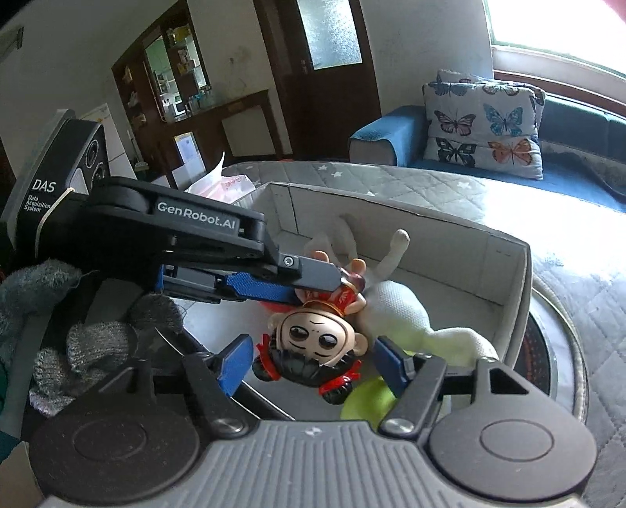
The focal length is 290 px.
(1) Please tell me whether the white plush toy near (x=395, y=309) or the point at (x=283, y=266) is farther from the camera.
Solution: The white plush toy near (x=395, y=309)
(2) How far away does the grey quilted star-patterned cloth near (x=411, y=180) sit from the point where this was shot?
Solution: ~43 centimetres
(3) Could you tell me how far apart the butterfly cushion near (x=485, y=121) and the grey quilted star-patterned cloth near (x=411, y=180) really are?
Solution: ~108 centimetres
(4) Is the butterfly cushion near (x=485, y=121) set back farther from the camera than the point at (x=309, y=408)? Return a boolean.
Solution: True
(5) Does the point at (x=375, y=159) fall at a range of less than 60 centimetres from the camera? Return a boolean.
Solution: False
